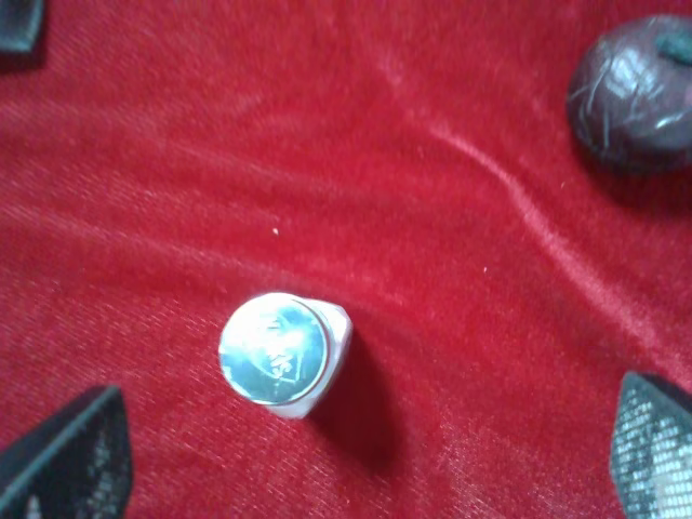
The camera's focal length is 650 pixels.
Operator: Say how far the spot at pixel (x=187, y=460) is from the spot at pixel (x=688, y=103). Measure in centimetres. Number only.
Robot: 22.8
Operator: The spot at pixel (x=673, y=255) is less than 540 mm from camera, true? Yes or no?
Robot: yes
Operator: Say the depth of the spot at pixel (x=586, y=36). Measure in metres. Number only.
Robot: 0.281
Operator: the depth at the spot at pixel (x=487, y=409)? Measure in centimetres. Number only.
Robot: 26.1
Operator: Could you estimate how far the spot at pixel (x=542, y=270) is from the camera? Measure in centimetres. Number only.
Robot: 26.7
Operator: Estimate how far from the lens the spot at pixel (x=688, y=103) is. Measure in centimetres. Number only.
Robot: 22.3
